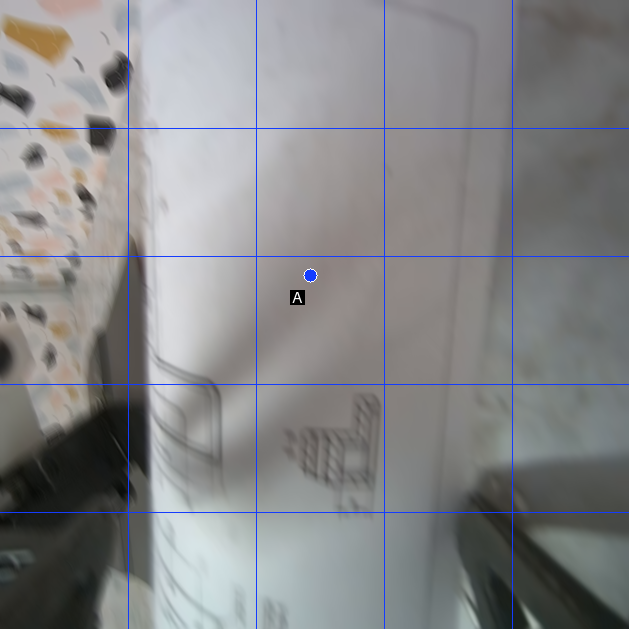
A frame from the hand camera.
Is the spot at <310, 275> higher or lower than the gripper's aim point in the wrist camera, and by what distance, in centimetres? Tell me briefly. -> It's 5.8cm up.
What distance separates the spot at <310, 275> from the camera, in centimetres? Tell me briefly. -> Somewhere near 8.2cm.
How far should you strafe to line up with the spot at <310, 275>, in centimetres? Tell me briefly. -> 0.6cm right, approximately.
